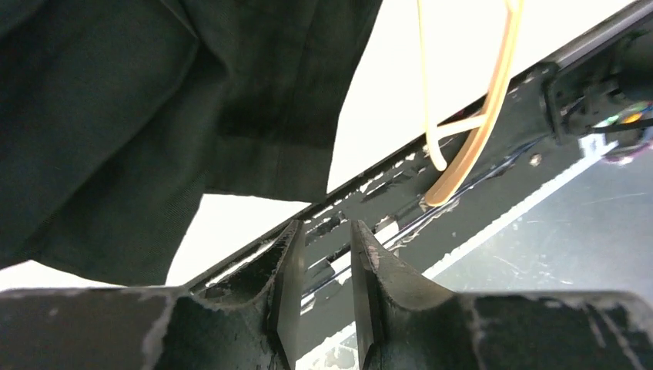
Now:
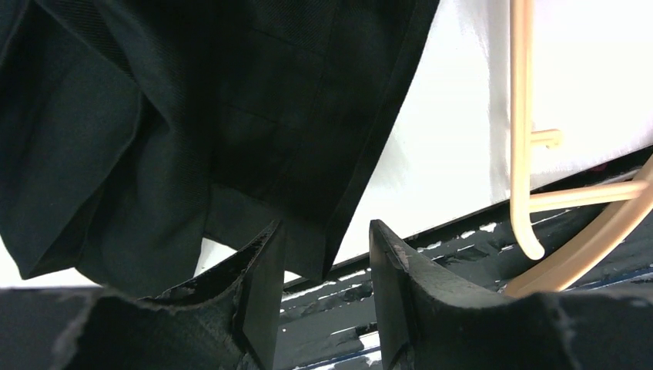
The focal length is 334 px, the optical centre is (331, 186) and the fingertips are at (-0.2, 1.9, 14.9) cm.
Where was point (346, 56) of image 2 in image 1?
[325, 34]
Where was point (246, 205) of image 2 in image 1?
[260, 147]
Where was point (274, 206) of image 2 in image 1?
[284, 148]
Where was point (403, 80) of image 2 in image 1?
[359, 52]
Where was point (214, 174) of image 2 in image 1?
[220, 128]
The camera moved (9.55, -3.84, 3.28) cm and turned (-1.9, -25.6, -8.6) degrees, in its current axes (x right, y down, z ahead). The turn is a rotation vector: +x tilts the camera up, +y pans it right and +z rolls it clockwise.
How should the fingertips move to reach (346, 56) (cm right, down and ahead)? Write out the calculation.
Match in image 1: (325, 34)
Lens distortion: small
Corrected for the turn = (325, 34) rotated by (1.9, 25.6, 8.6) degrees = (513, 15)
Disparity in x = 513 - 346 = 167 px
Pixels from centre = 513 - 331 = 182 px
Depth = (focal length · move right - pixels from centre · move ahead) / disparity = (334 · 9.55 - 182 · 3.28) / 167 = (3189.7 - 596.96) / 167 = 2592.74 / 167 = 15.5 cm
Right of the camera = (x - centre x) · depth / focal length = (346 - 331) · 15.5 / 334 = 0.7 cm
Down from the camera = (y - centre y) · depth / focal length = (56 - 186) · 15.5 / 334 = -6.0 cm
From the fingertips = (right, down, depth) - fingertips = (0.7, -6.0, 15.5) - (-0.2, 1.9, 14.9) = (0.9, -7.9, 0.6) cm
Between the fingers? no
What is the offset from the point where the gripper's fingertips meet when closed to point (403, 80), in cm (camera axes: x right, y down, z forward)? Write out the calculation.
Match in image 1: (359, 52)
Lens distortion: small
Corrected for the turn = (359, 52) rotated by (1.9, 25.6, 8.6) degrees = (555, 34)
Disparity in x = 555 - 403 = 152 px
Pixels from centre = 555 - 331 = 224 px
Depth = (focal length · move right - pixels from centre · move ahead) / disparity = (334 · 9.55 - 224 · 3.28) / 152 = (3189.7 - 734.72) / 152 = 2454.98 / 152 = 16.2 cm
Right of the camera = (x - centre x) · depth / focal length = (403 - 331) · 16.2 / 334 = 3.5 cm
Down from the camera = (y - centre y) · depth / focal length = (80 - 186) · 16.2 / 334 = -5.1 cm
From the fingertips = (right, down, depth) - fingertips = (3.5, -5.1, 16.2) - (-0.2, 1.9, 14.9) = (3.7, -7.0, 1.3) cm
Between the fingers? no
